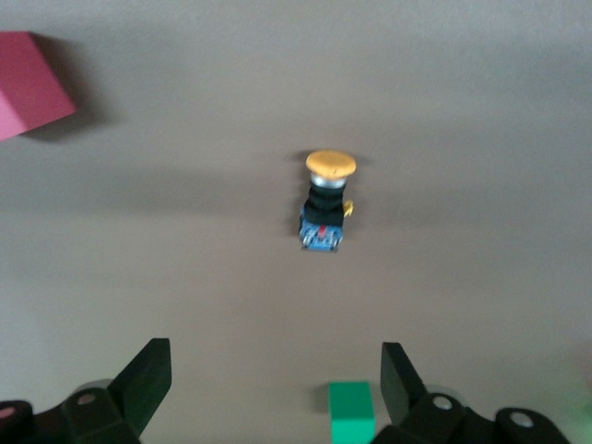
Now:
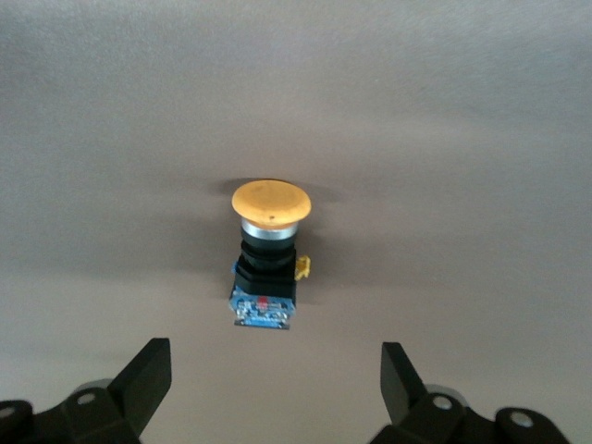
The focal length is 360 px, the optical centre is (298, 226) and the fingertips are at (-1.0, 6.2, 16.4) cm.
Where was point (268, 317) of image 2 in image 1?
[324, 243]
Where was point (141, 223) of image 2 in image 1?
[230, 181]
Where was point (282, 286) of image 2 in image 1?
[335, 219]
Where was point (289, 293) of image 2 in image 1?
[339, 224]
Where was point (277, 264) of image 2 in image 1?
[333, 205]
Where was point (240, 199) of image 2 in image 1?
[313, 160]
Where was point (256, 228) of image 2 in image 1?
[321, 179]
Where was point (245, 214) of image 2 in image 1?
[317, 169]
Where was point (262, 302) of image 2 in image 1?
[321, 231]
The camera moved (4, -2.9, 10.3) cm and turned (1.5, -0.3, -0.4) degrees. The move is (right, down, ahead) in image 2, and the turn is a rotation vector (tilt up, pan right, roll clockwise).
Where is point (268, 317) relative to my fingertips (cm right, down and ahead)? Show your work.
Same point in image 1: (324, 243)
Lens distortion: small
Corrected for the turn = (324, 243) rotated by (-1.5, 0.3, 0.4) degrees = (326, 253)
Parallax in y = 253 - 317 = -64 px
Pixels from centre = 253 - 226 = 27 px
Depth = (focal length * move down - pixels from centre * move ahead) / parallax = (360 * (-2.9) - 27 * 10.3) / (-64) = (-1044 - 278.1) / (-64) = -1322.1 / (-64) = 20.7 cm
Right of the camera = (x - centre x) * depth / focal length = (268 - 298) * 20.7 / 360 = -1.7 cm
Down from the camera = (y - centre y) * depth / focal length = (317 - 226) * 20.7 / 360 = 5.2 cm
Offset = (right, down, depth) - fingertips = (-1.7, 5.2, 20.7) - (-1.0, 6.2, 16.4) = (-0.7, -1.0, 4.3) cm
Would closing now pinch that exact spot? no
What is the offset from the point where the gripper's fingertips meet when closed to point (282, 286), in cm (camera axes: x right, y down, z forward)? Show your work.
Same point in image 1: (335, 219)
Lens distortion: small
Corrected for the turn = (335, 219) rotated by (-1.5, 0.3, 0.4) degrees = (337, 229)
Parallax in y = 229 - 286 = -57 px
Pixels from centre = 229 - 226 = 3 px
Depth = (focal length * move down - pixels from centre * move ahead) / parallax = (360 * (-2.9) - 3 * 10.3) / (-57) = (-1044 - 30.9) / (-57) = -1074.9 / (-57) = 18.9 cm
Right of the camera = (x - centre x) * depth / focal length = (282 - 298) * 18.9 / 360 = -0.8 cm
Down from the camera = (y - centre y) * depth / focal length = (286 - 226) * 18.9 / 360 = 3.1 cm
Offset = (right, down, depth) - fingertips = (-0.8, 3.1, 18.9) - (-1.0, 6.2, 16.4) = (0.2, -3.1, 2.5) cm
Would closing now pinch that exact spot? no
